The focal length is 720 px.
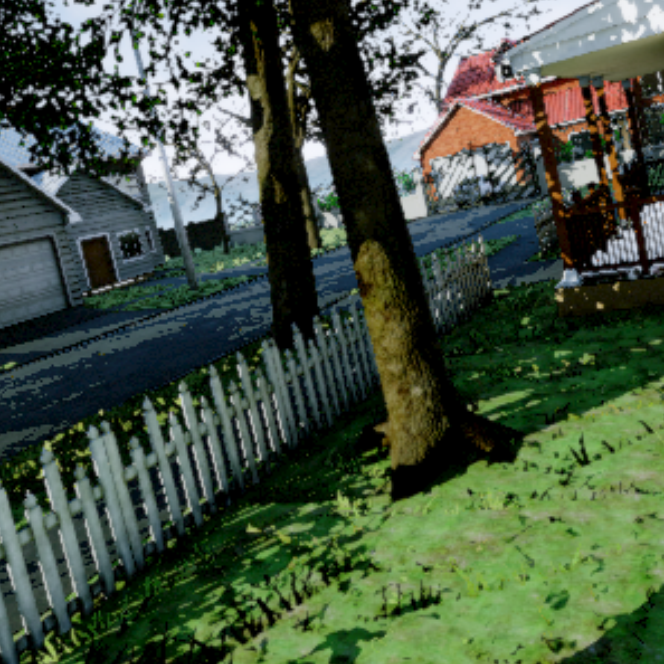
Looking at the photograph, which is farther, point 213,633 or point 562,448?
point 562,448

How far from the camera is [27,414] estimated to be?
11933 millimetres

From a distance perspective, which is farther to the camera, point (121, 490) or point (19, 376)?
point (19, 376)

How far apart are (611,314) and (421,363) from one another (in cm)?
439

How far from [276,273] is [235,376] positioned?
78.3 inches

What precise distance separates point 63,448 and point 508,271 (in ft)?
28.6

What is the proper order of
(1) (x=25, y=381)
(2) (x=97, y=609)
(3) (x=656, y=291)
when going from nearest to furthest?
(2) (x=97, y=609) < (3) (x=656, y=291) < (1) (x=25, y=381)

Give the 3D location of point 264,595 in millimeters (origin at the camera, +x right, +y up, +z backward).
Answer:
(-389, -1536, -4527)

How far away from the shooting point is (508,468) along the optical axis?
210 inches

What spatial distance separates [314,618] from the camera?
415cm

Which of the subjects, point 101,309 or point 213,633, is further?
point 101,309

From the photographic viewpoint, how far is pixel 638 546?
3988mm

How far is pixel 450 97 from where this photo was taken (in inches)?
1863

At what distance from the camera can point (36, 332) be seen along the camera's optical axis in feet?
70.9

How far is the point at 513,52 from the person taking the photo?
334 inches

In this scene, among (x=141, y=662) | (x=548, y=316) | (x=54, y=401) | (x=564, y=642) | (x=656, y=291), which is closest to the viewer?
(x=564, y=642)

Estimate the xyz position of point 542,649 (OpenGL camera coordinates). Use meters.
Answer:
(0.97, -1.41, -3.43)

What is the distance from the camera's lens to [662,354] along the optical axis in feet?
22.5

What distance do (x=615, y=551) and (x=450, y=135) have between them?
40.7 m

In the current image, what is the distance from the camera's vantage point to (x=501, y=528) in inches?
179

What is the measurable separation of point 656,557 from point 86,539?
4396mm

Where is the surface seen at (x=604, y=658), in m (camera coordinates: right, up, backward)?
(1.19, -1.39, -3.27)

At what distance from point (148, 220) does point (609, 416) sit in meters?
34.7
